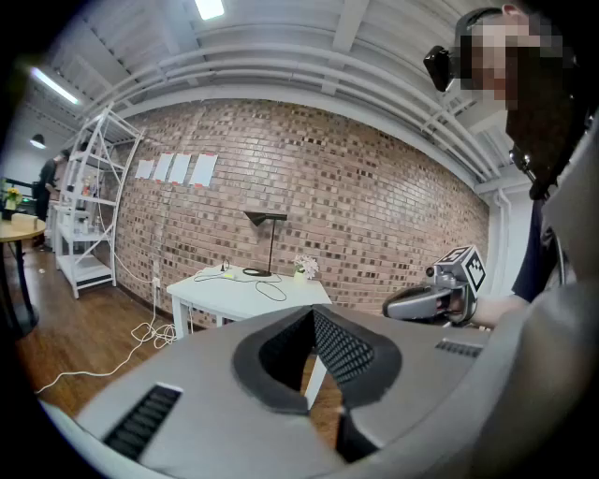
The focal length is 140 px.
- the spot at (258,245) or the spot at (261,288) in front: The spot at (261,288)
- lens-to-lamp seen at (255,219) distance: 933mm
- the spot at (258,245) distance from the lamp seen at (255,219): 235mm
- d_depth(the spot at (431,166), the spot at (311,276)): 373mm
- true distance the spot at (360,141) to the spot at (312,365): 2014mm
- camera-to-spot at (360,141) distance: 1192mm
